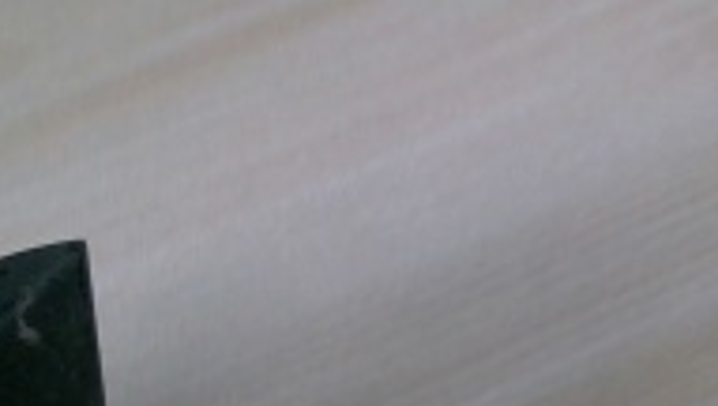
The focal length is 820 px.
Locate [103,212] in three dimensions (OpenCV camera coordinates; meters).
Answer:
(-0.047, 0.002, 0.154)

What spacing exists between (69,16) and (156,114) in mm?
33

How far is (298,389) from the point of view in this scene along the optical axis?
13.7cm

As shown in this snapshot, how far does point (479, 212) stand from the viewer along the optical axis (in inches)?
5.98

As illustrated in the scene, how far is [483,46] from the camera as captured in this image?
171mm

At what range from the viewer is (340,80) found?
16.7cm

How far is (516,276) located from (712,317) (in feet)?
0.116

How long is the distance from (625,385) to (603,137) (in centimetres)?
5.0

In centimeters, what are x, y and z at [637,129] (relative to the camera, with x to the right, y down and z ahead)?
(5.5, -1.5, 16.0)

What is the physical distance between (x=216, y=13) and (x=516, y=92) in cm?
6.6

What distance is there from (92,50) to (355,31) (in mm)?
55

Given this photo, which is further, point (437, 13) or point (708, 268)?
point (437, 13)

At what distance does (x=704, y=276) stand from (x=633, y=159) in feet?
0.087

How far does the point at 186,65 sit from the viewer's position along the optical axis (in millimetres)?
170

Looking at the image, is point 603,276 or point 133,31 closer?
point 603,276

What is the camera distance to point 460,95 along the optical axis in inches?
6.49

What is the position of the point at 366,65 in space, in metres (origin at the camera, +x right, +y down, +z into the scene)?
(0.002, -0.028, 0.169)

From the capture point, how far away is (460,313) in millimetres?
142

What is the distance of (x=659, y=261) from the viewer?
146 millimetres

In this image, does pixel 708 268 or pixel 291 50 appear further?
pixel 291 50

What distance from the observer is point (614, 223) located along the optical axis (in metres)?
0.150
